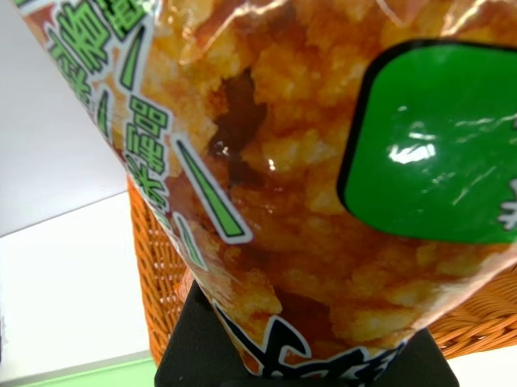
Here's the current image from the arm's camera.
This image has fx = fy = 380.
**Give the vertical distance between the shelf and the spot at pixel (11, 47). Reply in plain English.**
Relative to the shelf, the height of the spot at pixel (11, 47) is 0.202 m.

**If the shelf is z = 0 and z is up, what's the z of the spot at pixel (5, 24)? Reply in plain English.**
Relative to the shelf, the height of the spot at pixel (5, 24) is 0.215 m.

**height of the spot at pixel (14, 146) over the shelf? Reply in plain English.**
The spot at pixel (14, 146) is 0.131 m above the shelf.

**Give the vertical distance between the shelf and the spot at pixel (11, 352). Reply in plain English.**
The spot at pixel (11, 352) is 0.000 m above the shelf.

